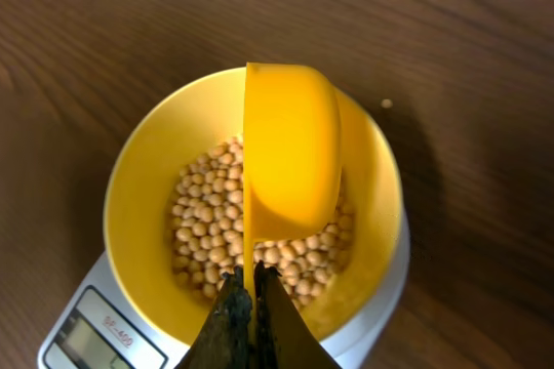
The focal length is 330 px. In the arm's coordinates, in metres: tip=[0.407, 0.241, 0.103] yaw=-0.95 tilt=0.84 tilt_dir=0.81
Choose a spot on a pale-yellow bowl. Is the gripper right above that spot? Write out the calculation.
Pale-yellow bowl: pixel (194, 121)
Going straight down, the gripper lands at: (279, 314)
Offset right in the picture: about -0.033 m
Offset up in the picture: about 0.088 m
Picture right, in the arm's axes = (cos(yaw), sin(yaw)) = (cos(-0.95), sin(-0.95)) = (0.582, -0.813)
Picture up, in the arm's axes = (-sin(yaw), cos(yaw)) = (0.813, 0.582)
Move = offset right * picture right + offset up * picture up = -0.033 * (0.582, -0.813) + 0.088 * (0.813, 0.582) = (0.052, 0.078) m
Goal = tip + move = (0.407, 0.241) + (0.052, 0.078) = (0.459, 0.319) m
Distance to move = sqrt(0.052^2 + 0.078^2) = 0.094 m
Lined up (within 0.02 m)? 0.094 >= 0.02, so no
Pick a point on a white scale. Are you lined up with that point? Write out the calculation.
White scale: pixel (100, 337)
Going straight down, the gripper lands at: (279, 314)
Offset right in the picture: about -0.104 m
Offset up in the picture: about -0.014 m
Picture right, in the arm's axes = (cos(yaw), sin(yaw)) = (cos(-0.95), sin(-0.95)) = (0.582, -0.813)
Picture up, in the arm's axes = (-sin(yaw), cos(yaw)) = (0.813, 0.582)
Move = offset right * picture right + offset up * picture up = -0.104 * (0.582, -0.813) + (-0.014) * (0.813, 0.582) = (-0.072, 0.076) m
Goal = tip + move = (0.407, 0.241) + (-0.072, 0.076) = (0.335, 0.317) m
Distance to move = sqrt((-0.072)^2 + 0.076^2) = 0.105 m
Lined up (within 0.02 m)? 0.105 >= 0.02, so no
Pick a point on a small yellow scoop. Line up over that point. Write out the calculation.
Small yellow scoop: pixel (291, 123)
Going straight down, the gripper lands at: (279, 314)
Offset right in the picture: about 0.017 m
Offset up in the picture: about 0.047 m
Picture right, in the arm's axes = (cos(yaw), sin(yaw)) = (cos(-0.95), sin(-0.95)) = (0.582, -0.813)
Picture up, in the arm's axes = (-sin(yaw), cos(yaw)) = (0.813, 0.582)
Move = offset right * picture right + offset up * picture up = 0.017 * (0.582, -0.813) + 0.047 * (0.813, 0.582) = (0.048, 0.014) m
Goal = tip + move = (0.407, 0.241) + (0.048, 0.014) = (0.455, 0.255) m
Distance to move = sqrt(0.048^2 + 0.014^2) = 0.050 m
Lined up to begin with (within 0.02 m)? 0.050 >= 0.02, so no
